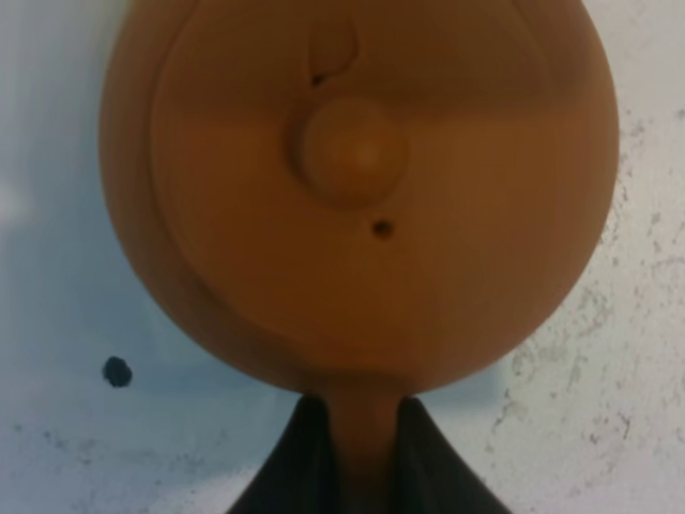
(1) What's the range from the camera to the point at (109, 495)? Roughly is fine. Tell me briefly.
Solution: 18 centimetres.
(2) I need to know if the point at (185, 425) is closer than 40 centimetres to the camera.
Solution: yes
(3) What is the depth value of the point at (37, 81)? Roughly is fine. Tell me briefly.
Solution: Maybe 15 centimetres.
(4) Report the point-to-point distance between the point at (44, 93) and the point at (109, 495). Roughly is fine. Tell me briefly.
Solution: About 10 centimetres.
